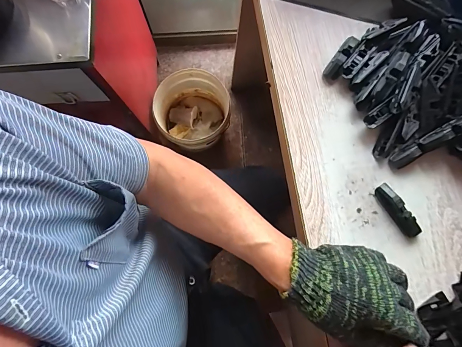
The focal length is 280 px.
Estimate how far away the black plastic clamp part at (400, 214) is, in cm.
36.6
